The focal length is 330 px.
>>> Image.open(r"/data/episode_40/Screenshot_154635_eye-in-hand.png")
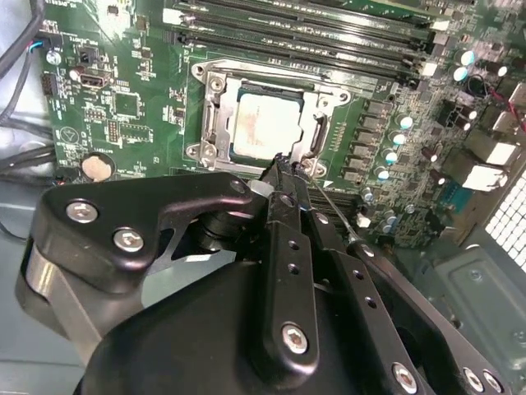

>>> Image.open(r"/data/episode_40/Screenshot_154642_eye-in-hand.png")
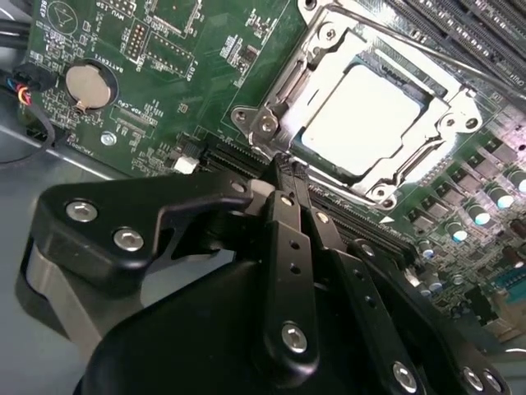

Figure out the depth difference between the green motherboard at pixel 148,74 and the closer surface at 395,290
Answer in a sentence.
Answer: The green motherboard at pixel 148,74 sits deeper in the scene than the surface at 395,290, by 1.8 inches.
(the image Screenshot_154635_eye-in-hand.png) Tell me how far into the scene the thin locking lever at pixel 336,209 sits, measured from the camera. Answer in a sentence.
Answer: The thin locking lever at pixel 336,209 appears at a camera distance of 9.9 inches.
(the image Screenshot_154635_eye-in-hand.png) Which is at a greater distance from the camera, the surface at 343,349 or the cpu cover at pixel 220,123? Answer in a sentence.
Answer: Comparing the cpu cover at pixel 220,123 and the surface at 343,349, the more distant object is the cpu cover at pixel 220,123.
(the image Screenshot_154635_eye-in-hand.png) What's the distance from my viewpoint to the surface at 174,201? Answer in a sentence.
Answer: From where the picture was taken, the surface at 174,201 is about 3.5 inches away.
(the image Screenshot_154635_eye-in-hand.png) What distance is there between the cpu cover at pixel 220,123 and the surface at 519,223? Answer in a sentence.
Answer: The distance separating the cpu cover at pixel 220,123 and the surface at 519,223 is roughly 7.8 inches.
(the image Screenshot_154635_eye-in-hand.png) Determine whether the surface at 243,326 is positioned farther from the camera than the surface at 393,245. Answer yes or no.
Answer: No
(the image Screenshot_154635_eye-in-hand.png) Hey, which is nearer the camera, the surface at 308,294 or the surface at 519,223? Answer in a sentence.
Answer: Looking at the surface at 308,294 and the surface at 519,223, what sits nearer the lens is the surface at 308,294.
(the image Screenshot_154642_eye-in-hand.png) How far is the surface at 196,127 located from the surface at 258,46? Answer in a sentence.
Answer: The real-world distance between the surface at 196,127 and the surface at 258,46 is approximately 1.9 inches.
